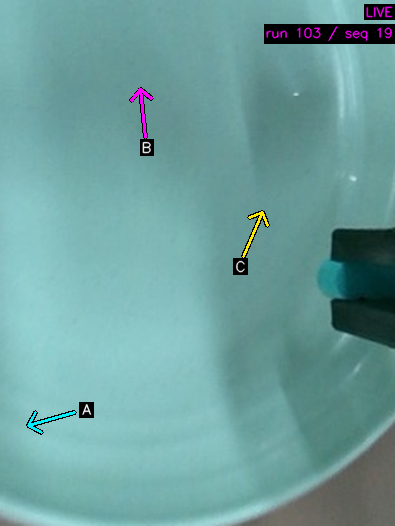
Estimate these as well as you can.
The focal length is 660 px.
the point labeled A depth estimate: 150mm
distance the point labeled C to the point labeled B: 48mm
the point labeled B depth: 161mm
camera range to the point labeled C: 183mm
